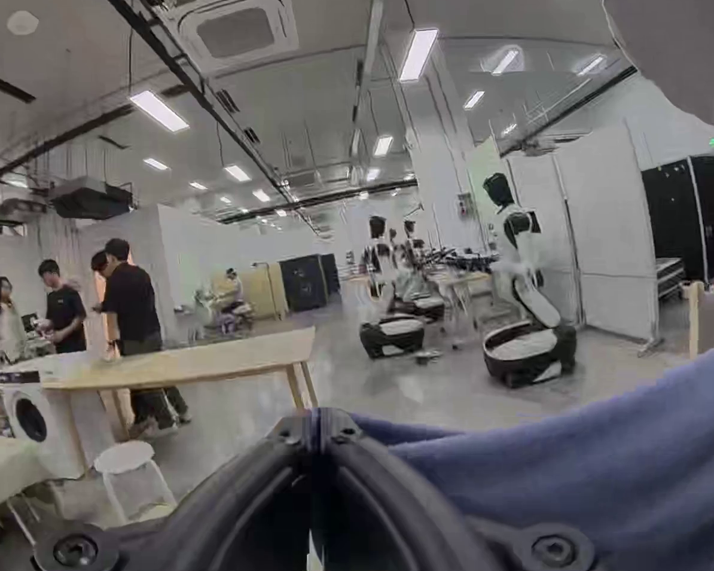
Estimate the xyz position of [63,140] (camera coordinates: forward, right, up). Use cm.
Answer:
(323.7, -407.9, 202.6)

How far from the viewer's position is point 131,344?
2.30 m

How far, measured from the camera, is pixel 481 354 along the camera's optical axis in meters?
3.16

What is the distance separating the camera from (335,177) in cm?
835.2

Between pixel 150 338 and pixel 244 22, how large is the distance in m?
2.79

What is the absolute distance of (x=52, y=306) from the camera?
2274mm

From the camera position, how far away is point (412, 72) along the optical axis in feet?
13.12

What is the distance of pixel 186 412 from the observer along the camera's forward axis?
277.6 cm

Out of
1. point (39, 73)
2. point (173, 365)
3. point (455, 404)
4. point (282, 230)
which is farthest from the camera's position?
point (282, 230)

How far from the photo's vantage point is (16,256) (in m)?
4.63

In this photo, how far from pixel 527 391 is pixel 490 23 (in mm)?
6687

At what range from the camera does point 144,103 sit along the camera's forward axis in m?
3.02

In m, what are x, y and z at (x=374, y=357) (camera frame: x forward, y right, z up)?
(3.806, 0.202, -0.819)

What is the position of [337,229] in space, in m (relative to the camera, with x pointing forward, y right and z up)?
(7.871, -0.445, 1.314)

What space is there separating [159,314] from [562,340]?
22.100 ft

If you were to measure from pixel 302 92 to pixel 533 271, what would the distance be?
21.300 feet

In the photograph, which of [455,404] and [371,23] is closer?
[455,404]

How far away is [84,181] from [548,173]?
275.97 inches

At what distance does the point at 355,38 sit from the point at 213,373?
619.5cm

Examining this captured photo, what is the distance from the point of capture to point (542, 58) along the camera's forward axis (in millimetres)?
6290

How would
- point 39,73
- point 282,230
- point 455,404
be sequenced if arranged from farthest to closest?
1. point 282,230
2. point 39,73
3. point 455,404

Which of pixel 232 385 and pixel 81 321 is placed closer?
pixel 81 321

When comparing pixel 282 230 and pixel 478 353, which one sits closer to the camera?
pixel 478 353
